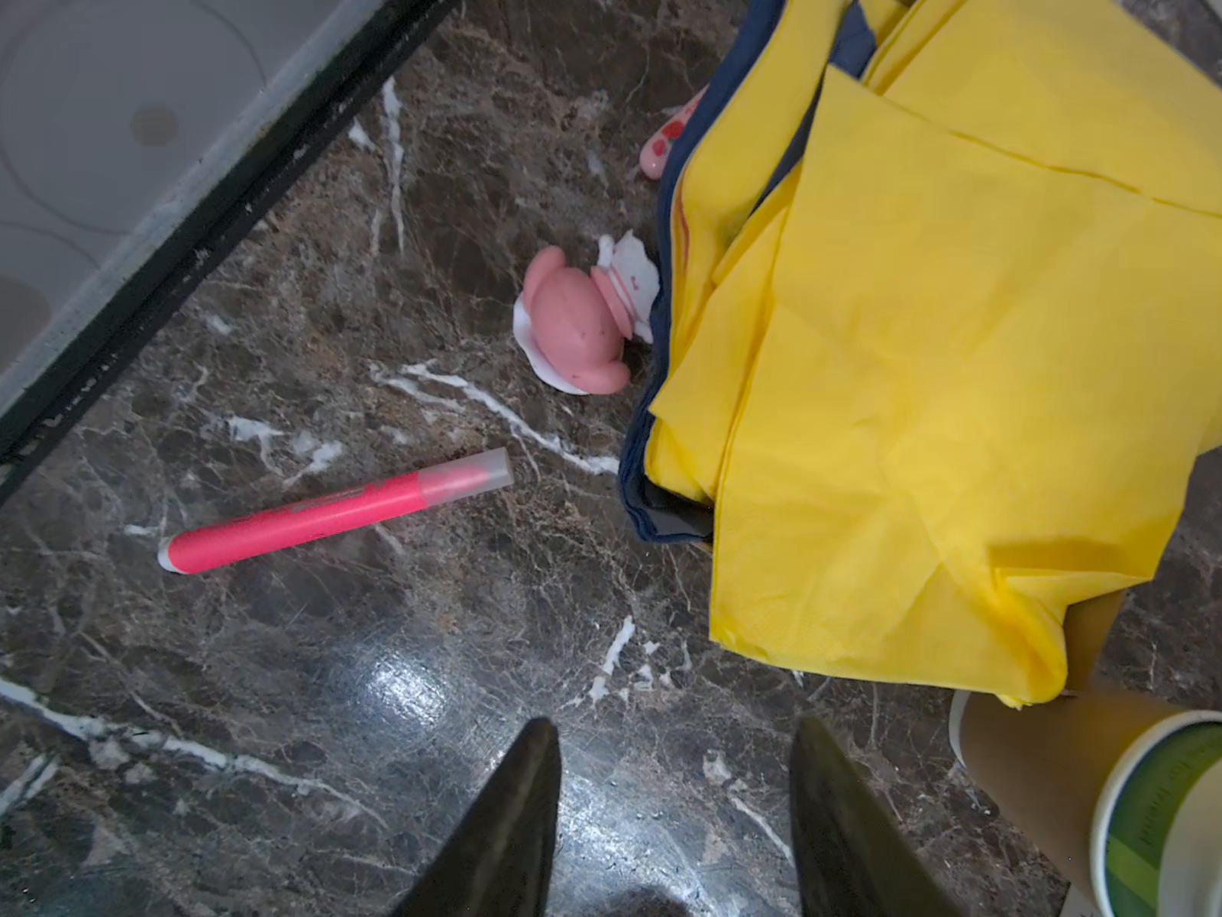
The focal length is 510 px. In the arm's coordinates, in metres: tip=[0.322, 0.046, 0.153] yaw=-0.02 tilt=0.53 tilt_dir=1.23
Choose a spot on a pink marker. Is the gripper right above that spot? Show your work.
Pink marker: at (334, 513)
Spot straight below the gripper: (616, 586)
Offset right in the image ≈ -0.114 m
Offset up in the image ≈ 0.034 m
Image right, in the arm's axes = (cos(yaw), sin(yaw)) = (cos(-0.02), sin(-0.02)) = (1.000, -0.020)
Image up, in the arm's axes = (-sin(yaw), cos(yaw)) = (0.020, 1.000)
Move = offset right × image right + offset up × image up = -0.114 × (1.000, -0.020) + 0.034 × (0.020, 1.000) = (-0.113, 0.036) m
Goal = tip + move = (0.322, 0.046) + (-0.113, 0.036) = (0.209, 0.082) m
Distance to move = √((-0.113)² + 0.036²) = 0.119 m
Lined up (within 0.02 m)? 0.119 ≥ 0.02, so no
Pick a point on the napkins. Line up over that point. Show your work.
Napkins: at (978, 356)
Spot straight below the gripper: (616, 586)
Offset right in the image ≈ 0.140 m
Offset up in the image ≈ 0.091 m
Image right, in the arm's axes = (cos(yaw), sin(yaw)) = (cos(-0.02), sin(-0.02)) = (1.000, -0.020)
Image up, in the arm's axes = (-sin(yaw), cos(yaw)) = (0.020, 1.000)
Move = offset right × image right + offset up × image up = 0.140 × (1.000, -0.020) + 0.091 × (0.020, 1.000) = (0.142, 0.088) m
Goal = tip + move = (0.322, 0.046) + (0.142, 0.088) = (0.464, 0.134) m
Distance to move = √(0.142² + 0.088²) = 0.167 m
Lined up before moving (within 0.02 m)? 0.167 ≥ 0.02, so no
